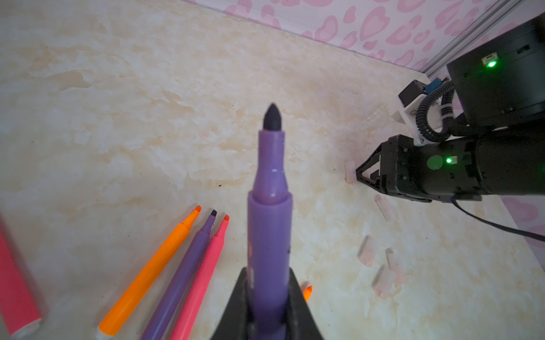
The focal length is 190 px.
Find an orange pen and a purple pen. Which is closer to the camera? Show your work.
Orange pen: at (127, 302), depth: about 16.2 cm
Purple pen: at (269, 196), depth: about 5.7 cm
Depths: 5.7 < 16.2
Answer: purple pen
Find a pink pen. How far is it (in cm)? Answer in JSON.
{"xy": [194, 301], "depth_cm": 17.7}
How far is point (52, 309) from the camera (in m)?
0.15
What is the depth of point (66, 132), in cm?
21.1
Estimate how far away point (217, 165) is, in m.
0.25
